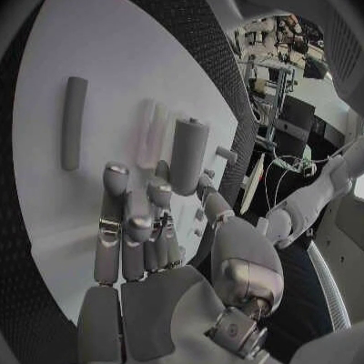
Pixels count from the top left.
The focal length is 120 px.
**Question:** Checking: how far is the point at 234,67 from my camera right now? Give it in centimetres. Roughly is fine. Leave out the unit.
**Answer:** 21

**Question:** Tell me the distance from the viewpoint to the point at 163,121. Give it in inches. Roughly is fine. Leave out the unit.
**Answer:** 5

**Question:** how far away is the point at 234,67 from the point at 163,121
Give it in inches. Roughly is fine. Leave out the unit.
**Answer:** 8

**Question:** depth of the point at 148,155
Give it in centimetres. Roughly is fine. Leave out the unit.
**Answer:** 13

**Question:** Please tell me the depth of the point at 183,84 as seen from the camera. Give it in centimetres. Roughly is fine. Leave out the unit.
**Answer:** 13

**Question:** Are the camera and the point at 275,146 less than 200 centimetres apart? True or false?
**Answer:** true

